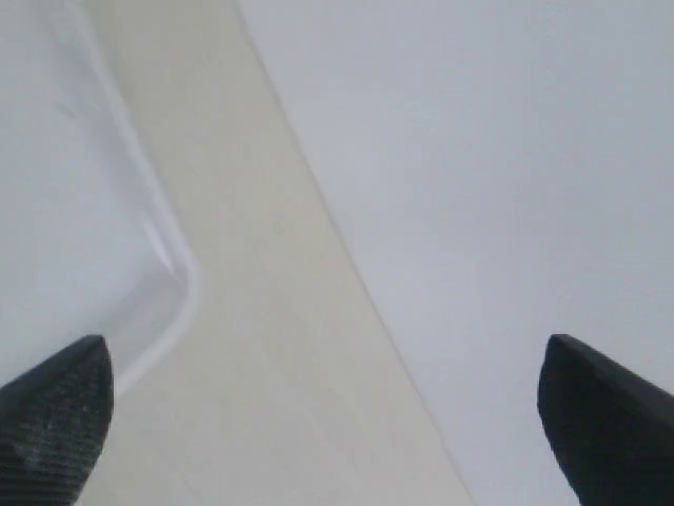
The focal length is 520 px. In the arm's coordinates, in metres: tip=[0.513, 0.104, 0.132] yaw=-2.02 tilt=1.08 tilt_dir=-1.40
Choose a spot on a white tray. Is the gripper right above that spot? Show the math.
White tray: at (97, 260)
Spot straight below the gripper: (2, 348)
Offset right in the image ≈ 0.035 m
Offset up in the image ≈ 0.037 m
Image right, in the arm's axes = (cos(yaw), sin(yaw)) = (cos(-2.02), sin(-2.02)) = (-0.434, -0.901)
Image up, in the arm's axes = (-sin(yaw), cos(yaw)) = (0.901, -0.434)
Move = offset right * image right + offset up * image up = 0.035 * (-0.434, -0.901) + 0.037 * (0.901, -0.434) = (0.018, -0.048) m
Goal = tip + move = (0.513, 0.104) + (0.018, -0.048) = (0.531, 0.056) m
Length of the move = sqrt(0.018^2 + (-0.048)^2) = 0.051 m
Lined up (within 0.02 m)? 0.051 >= 0.02, so no
